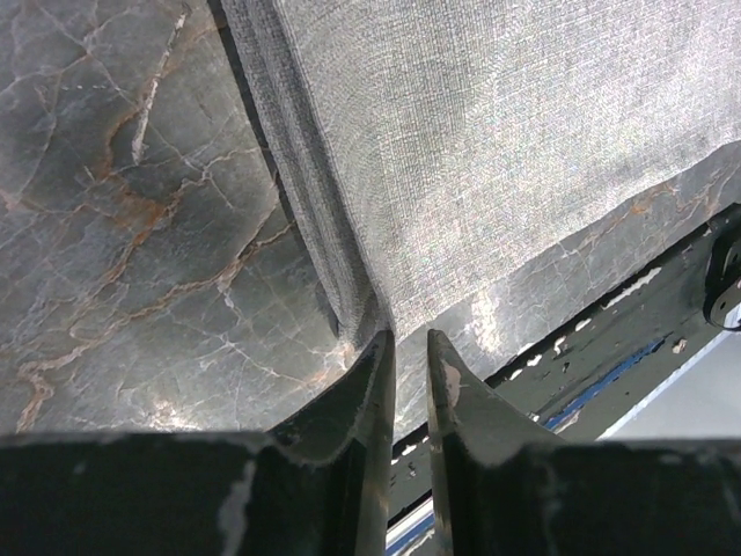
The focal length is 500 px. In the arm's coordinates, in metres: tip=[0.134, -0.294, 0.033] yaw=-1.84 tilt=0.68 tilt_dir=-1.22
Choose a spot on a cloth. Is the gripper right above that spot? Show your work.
Cloth: at (474, 118)
Where the gripper would land: (369, 306)
Error right in the image ≈ 0.039 m
Error up in the image ≈ 0.057 m
Image right, in the arm's axes = (cos(yaw), sin(yaw)) = (cos(-1.84), sin(-1.84)) = (-0.266, -0.964)
Image up, in the arm's axes = (-sin(yaw), cos(yaw)) = (0.964, -0.266)
Move = error right × image right + error up × image up = 0.039 × (-0.266, -0.964) + 0.057 × (0.964, -0.266) = (0.045, -0.053) m
New position = tip + move = (0.134, -0.294) + (0.045, -0.053) = (0.179, -0.347) m
Length of the move = √(0.045² + (-0.053)²) = 0.070 m
Lined up (within 0.02 m)? 0.070 ≥ 0.02, so no
